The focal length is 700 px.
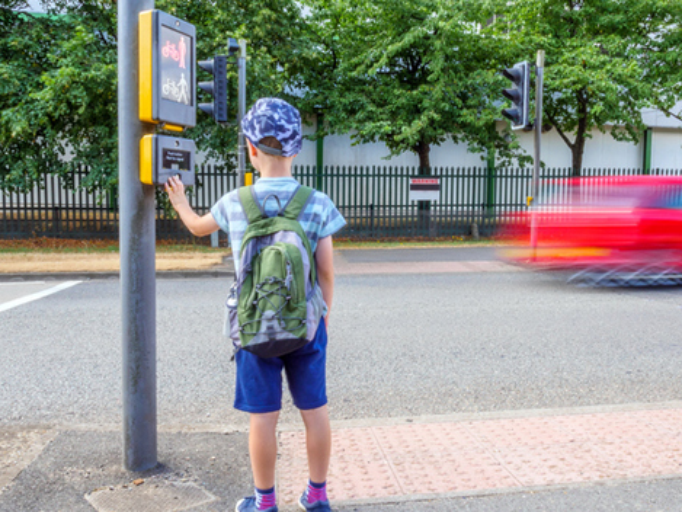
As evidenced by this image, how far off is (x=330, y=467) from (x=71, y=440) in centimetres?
159

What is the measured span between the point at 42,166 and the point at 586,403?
15.0m

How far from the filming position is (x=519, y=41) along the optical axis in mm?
19435

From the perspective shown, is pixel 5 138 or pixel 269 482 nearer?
pixel 269 482

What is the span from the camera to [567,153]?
27.8 meters

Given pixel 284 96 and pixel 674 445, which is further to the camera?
pixel 284 96

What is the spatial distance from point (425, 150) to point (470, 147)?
4.74ft

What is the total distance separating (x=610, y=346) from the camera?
6.45 metres

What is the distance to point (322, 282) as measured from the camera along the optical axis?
2938 mm

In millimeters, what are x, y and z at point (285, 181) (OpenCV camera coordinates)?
(-220, -300, 2805)

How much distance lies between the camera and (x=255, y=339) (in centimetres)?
265

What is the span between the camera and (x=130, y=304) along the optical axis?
138 inches

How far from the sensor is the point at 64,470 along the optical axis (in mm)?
3679

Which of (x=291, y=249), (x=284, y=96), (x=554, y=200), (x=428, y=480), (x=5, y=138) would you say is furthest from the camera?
(x=284, y=96)

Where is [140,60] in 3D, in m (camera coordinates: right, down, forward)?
(-0.94, -0.92, 3.35)

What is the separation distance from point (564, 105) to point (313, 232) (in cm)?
2060

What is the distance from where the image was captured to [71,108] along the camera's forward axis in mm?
15566

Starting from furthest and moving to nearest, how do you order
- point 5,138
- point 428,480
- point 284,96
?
1. point 284,96
2. point 5,138
3. point 428,480

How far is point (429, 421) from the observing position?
4.36 meters

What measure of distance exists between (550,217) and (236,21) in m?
9.81

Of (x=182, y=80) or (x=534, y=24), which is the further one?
(x=534, y=24)

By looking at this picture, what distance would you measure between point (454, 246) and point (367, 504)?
46.0 ft

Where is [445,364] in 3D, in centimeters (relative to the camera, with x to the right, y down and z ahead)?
(90, 93, 594)
